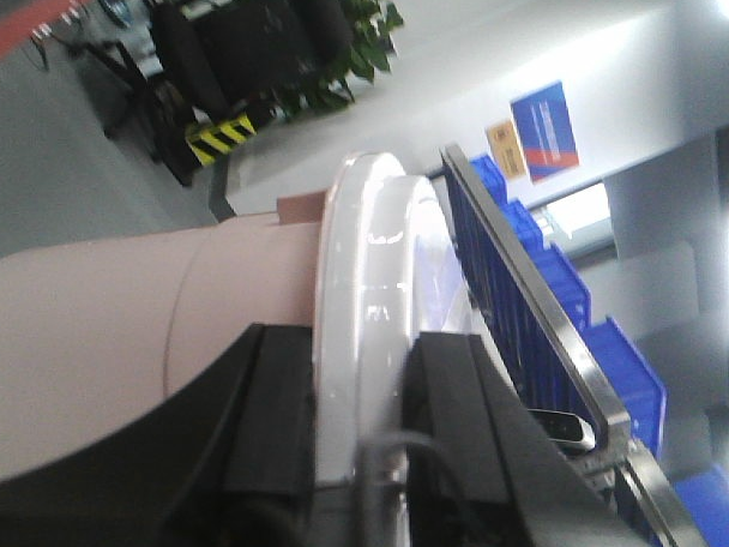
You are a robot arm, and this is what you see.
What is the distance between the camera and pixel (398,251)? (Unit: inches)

4.7 in.

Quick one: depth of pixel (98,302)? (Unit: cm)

18.1 cm.

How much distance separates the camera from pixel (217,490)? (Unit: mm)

77 mm.

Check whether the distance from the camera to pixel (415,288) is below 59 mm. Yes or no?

No.

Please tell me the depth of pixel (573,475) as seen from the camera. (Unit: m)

0.082 m.

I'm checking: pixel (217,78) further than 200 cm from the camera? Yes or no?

Yes.

